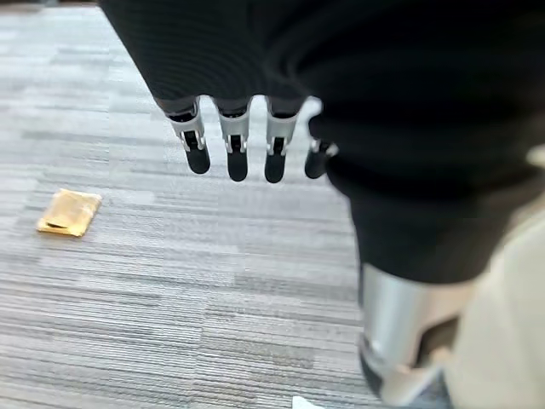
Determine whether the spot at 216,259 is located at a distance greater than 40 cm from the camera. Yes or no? yes
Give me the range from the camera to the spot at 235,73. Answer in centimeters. 7.7
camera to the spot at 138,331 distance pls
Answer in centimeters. 47.1
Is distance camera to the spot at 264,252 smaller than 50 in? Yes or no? yes
